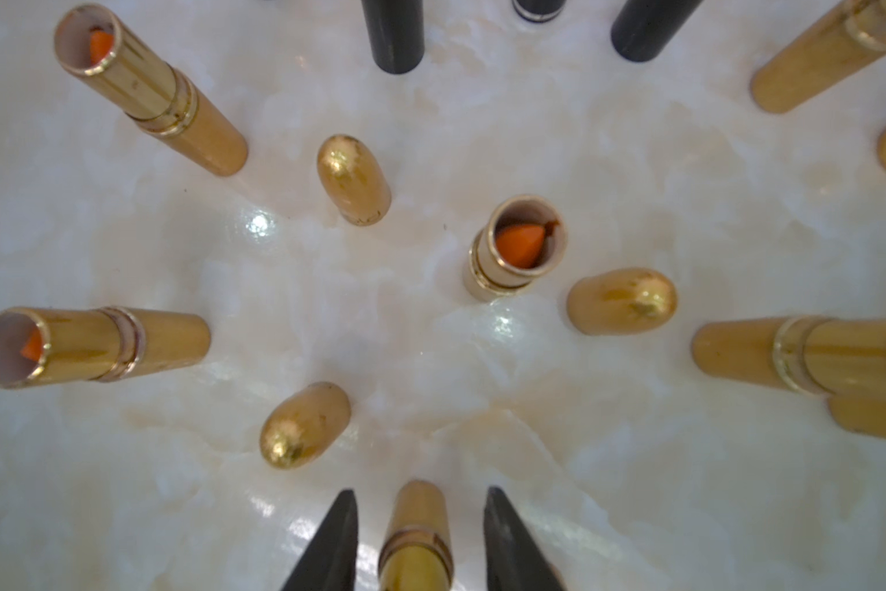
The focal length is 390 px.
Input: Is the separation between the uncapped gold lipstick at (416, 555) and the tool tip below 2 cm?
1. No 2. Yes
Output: 2.
